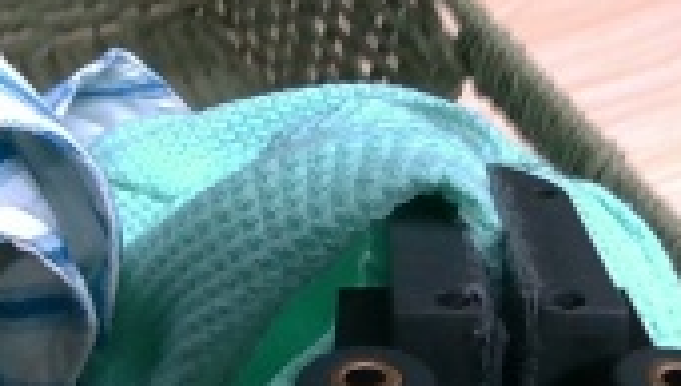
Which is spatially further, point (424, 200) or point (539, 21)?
point (539, 21)

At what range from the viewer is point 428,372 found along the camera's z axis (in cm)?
7.2

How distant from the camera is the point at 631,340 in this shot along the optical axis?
79mm

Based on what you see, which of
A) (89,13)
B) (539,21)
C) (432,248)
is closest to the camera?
(432,248)

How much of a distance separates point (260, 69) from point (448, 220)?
0.259m

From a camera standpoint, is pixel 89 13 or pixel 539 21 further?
pixel 539 21

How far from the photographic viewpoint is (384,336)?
86 millimetres

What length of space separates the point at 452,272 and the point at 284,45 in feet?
0.801

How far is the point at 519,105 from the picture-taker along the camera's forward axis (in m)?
0.209

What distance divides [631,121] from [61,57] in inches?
9.62

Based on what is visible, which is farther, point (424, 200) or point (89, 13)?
point (89, 13)

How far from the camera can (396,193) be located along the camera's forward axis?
0.096m

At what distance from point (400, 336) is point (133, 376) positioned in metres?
0.051

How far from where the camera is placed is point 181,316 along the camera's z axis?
10.6 centimetres

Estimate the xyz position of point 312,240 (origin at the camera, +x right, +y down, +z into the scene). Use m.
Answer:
(-0.003, 0.005, 0.097)

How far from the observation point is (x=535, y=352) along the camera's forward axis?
3.08 inches

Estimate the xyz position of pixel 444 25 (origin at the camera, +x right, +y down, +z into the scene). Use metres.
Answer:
(0.028, -0.045, 0.231)

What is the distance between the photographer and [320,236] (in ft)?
0.318

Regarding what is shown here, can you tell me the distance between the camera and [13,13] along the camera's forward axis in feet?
1.071

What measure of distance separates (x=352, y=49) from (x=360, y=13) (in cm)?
1.5

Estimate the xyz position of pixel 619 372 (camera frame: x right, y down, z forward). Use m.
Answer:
(0.024, 0.015, 0.072)

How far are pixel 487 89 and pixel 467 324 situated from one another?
147mm

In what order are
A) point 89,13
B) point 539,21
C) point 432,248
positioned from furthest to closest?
point 539,21 > point 89,13 > point 432,248
